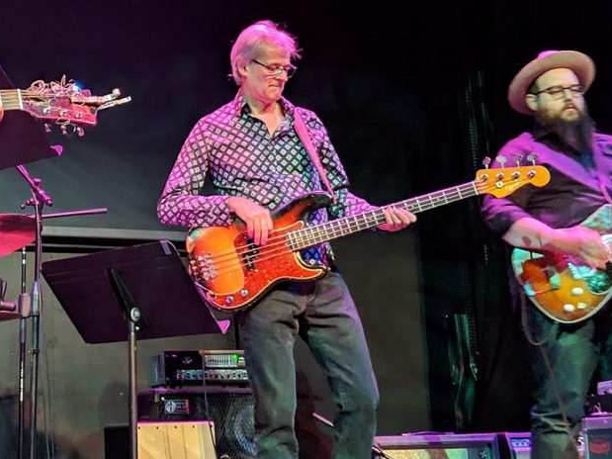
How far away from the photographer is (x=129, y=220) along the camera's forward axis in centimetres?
556

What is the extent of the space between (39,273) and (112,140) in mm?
1684

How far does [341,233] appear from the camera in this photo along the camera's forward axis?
3.51 metres

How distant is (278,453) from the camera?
3.21 meters

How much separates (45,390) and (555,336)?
119 inches

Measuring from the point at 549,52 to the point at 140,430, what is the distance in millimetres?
2509

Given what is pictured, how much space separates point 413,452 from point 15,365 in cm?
236

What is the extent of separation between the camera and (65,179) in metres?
5.46

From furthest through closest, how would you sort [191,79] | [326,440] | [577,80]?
1. [191,79]
2. [326,440]
3. [577,80]

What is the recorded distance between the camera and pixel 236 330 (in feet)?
18.1

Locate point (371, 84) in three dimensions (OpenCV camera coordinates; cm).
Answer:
(47, -104, 636)

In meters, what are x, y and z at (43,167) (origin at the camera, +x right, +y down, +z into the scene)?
(-1.61, -0.38, 5.44)

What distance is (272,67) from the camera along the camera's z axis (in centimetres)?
366

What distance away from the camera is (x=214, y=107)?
587cm

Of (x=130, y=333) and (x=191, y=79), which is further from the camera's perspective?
(x=191, y=79)

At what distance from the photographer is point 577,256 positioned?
3.60 m

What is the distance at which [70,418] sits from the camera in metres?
5.16

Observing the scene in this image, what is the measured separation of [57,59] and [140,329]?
106 inches

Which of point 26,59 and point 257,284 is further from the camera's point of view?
point 26,59

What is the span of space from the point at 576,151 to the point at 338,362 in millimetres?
1422

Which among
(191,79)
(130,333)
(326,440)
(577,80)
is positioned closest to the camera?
(130,333)

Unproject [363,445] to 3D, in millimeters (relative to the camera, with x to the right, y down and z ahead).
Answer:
(215, 811, 3312)

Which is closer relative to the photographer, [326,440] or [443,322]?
[326,440]
